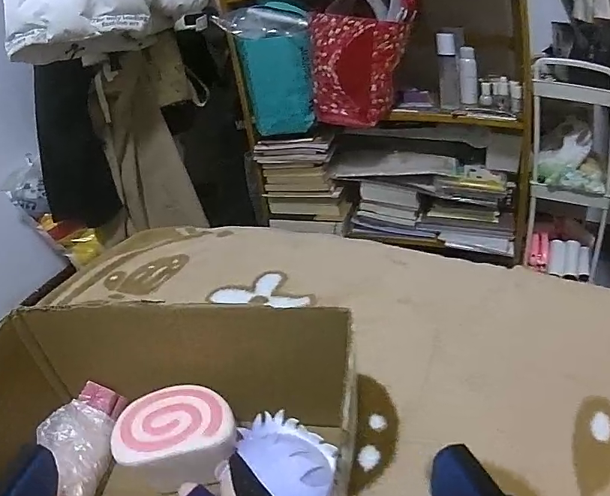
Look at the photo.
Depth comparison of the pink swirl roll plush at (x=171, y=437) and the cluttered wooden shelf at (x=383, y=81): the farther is the cluttered wooden shelf.
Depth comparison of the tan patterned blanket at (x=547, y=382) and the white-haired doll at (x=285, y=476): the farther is the tan patterned blanket.
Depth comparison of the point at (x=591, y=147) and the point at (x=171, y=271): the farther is the point at (x=591, y=147).
